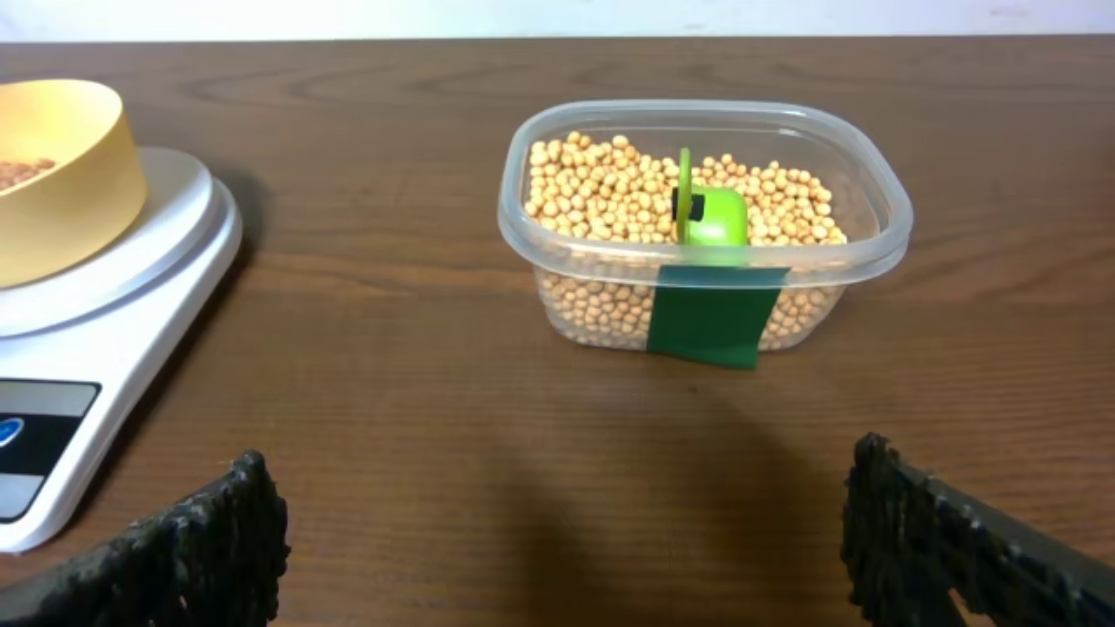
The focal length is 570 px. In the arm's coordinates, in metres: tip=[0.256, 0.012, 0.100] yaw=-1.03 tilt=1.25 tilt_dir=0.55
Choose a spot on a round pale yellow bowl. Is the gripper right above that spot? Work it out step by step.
Round pale yellow bowl: at (67, 209)
Going straight down, the gripper lands: below the image
Offset right in the image ≈ -0.201 m
Offset up in the image ≈ 0.151 m
Image right, in the arm's axes = (cos(yaw), sin(yaw)) = (cos(-1.03), sin(-1.03)) = (0.515, -0.857)
Image up, in the arm's axes = (-sin(yaw), cos(yaw)) = (0.857, 0.515)
Move = offset right × image right + offset up × image up = -0.201 × (0.515, -0.857) + 0.151 × (0.857, 0.515) = (0.026, 0.250) m
Goal = tip + move = (0.256, 0.012) + (0.026, 0.250) = (0.282, 0.262) m
Length of the move = √(0.026² + 0.250²) = 0.251 m
Lined up (within 0.02 m)? 0.251 ≥ 0.02, so no
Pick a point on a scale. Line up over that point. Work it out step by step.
Scale: at (94, 321)
Going straight down, the gripper lands: below the image
Offset right in the image ≈ -0.206 m
Offset up in the image ≈ 0.133 m
Image right, in the arm's axes = (cos(yaw), sin(yaw)) = (cos(-1.03), sin(-1.03)) = (0.515, -0.857)
Image up, in the arm's axes = (-sin(yaw), cos(yaw)) = (0.857, 0.515)
Move = offset right × image right + offset up × image up = -0.206 × (0.515, -0.857) + 0.133 × (0.857, 0.515) = (0.008, 0.245) m
Goal = tip + move = (0.256, 0.012) + (0.008, 0.245) = (0.264, 0.257) m
Length of the move = √(0.008² + 0.245²) = 0.245 m
Lined up before moving (within 0.02 m)? 0.245 ≥ 0.02, so no
